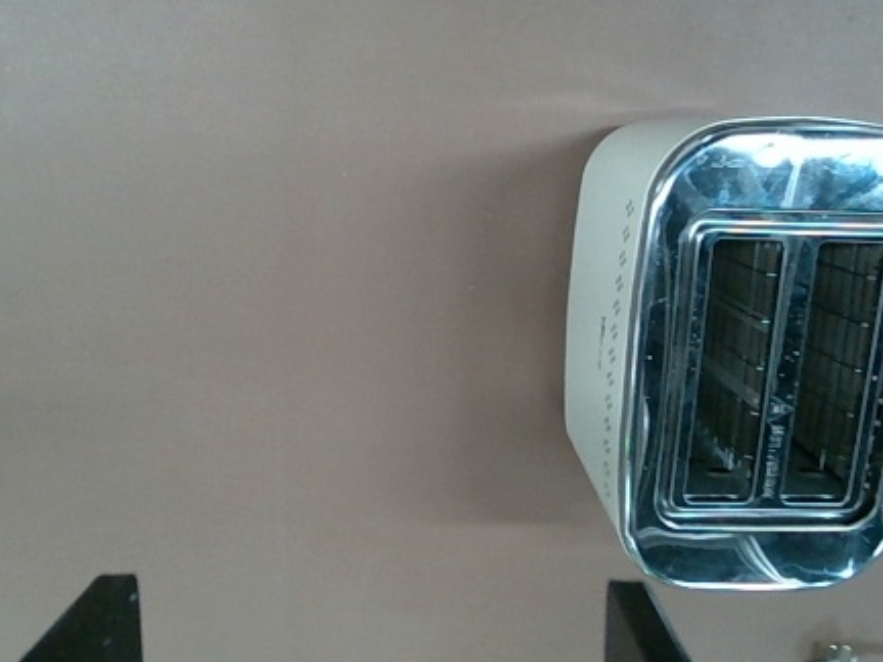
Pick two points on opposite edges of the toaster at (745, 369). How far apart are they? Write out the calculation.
True size ≈ 24.2 cm
Edges: (724, 587), (771, 119)
Apparent size = √((771 - 724)² + (587 - 119)²) = 470 px
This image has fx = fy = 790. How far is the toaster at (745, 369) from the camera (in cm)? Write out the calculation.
Distance = focal length × true size / apparent size = 790 × 24.2 / 470 = 40.7 cm
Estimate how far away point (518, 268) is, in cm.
56.1
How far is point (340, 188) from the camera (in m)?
0.544
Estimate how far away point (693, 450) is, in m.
0.423
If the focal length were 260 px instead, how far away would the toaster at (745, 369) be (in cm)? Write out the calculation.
Distance = focal length × true size / apparent size = 260 × 24.2 / 470 = 13.4 cm
